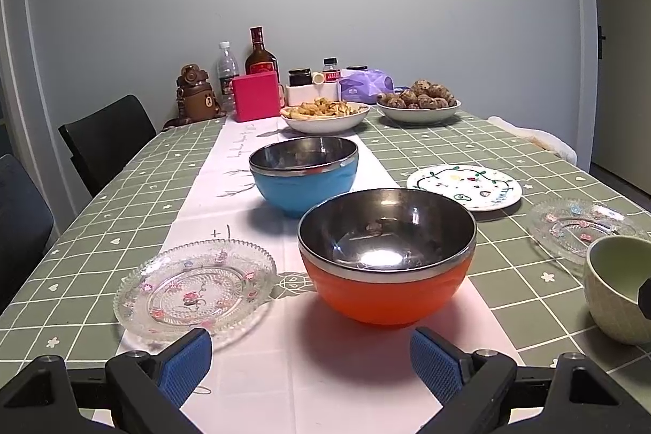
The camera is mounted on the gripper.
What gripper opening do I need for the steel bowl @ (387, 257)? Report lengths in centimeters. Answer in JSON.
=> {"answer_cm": 10.9}
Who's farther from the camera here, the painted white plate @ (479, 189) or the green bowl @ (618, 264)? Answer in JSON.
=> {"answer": "painted white plate"}
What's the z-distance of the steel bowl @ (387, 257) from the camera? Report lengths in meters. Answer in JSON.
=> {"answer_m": 0.318}
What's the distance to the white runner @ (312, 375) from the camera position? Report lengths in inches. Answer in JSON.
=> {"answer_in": 10.0}
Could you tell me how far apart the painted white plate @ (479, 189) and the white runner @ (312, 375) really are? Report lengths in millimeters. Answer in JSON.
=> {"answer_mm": 342}
